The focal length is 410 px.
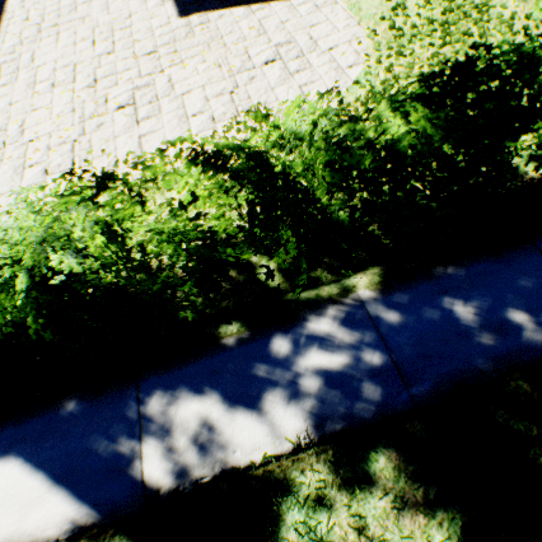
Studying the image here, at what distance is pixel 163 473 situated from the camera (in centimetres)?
329

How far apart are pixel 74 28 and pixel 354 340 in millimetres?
9224

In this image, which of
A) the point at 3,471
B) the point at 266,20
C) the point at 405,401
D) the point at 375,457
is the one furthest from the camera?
the point at 266,20

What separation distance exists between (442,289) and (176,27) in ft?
24.5

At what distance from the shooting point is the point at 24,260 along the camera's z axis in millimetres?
3261

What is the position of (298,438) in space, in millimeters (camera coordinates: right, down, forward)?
(225, 1325, 3193)

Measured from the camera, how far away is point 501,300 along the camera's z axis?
3.56m

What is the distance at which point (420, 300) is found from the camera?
146 inches

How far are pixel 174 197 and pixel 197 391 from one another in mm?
2617

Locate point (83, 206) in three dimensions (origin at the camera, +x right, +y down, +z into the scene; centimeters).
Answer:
(-147, -50, 331)

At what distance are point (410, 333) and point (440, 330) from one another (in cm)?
27

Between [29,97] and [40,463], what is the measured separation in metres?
6.56

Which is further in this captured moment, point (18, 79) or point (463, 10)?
point (18, 79)

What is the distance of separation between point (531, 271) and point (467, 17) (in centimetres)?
509

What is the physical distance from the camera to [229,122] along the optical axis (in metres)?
5.97

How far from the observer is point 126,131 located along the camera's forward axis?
6354 mm

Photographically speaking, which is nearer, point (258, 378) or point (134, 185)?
point (258, 378)

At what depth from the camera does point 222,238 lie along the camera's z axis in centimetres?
469

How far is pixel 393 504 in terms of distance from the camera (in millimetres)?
2847

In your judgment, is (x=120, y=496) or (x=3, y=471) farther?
(x=3, y=471)

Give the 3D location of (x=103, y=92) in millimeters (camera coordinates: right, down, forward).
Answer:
(-2830, -3042, 7167)

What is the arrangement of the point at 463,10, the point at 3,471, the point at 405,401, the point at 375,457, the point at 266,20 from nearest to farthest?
the point at 375,457 < the point at 405,401 < the point at 3,471 < the point at 463,10 < the point at 266,20

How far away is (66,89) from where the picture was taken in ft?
24.4
